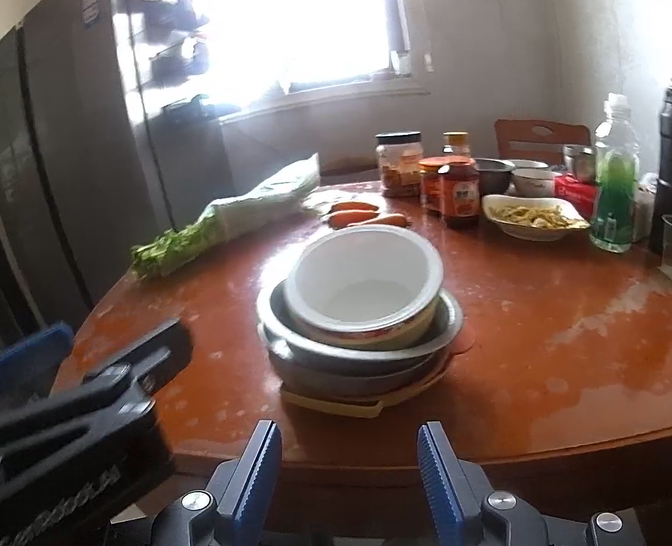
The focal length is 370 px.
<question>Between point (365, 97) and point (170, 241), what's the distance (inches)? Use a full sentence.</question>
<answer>A string stretched from point (365, 97) to point (170, 241) would measure 47.8 in.</answer>
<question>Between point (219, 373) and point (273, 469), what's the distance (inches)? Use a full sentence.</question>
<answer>A string stretched from point (219, 373) to point (273, 469) would measure 9.7 in.</answer>
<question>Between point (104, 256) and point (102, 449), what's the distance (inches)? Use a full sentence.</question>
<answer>A string stretched from point (104, 256) to point (102, 449) would measure 52.8 in.</answer>
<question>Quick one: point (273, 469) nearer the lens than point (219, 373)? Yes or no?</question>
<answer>Yes</answer>
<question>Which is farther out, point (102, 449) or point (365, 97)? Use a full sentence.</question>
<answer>Of point (102, 449) and point (365, 97), the more remote from the camera is point (365, 97).</answer>
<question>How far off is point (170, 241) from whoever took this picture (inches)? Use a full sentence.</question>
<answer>Seen from the camera, point (170, 241) lies at a depth of 22.0 in.</answer>
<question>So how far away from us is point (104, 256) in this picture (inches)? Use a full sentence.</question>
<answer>Along the camera's viewing axis, point (104, 256) is 45.1 in out.</answer>
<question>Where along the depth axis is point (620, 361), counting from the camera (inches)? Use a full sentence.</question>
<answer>The camera is separated from point (620, 361) by 9.8 in.</answer>
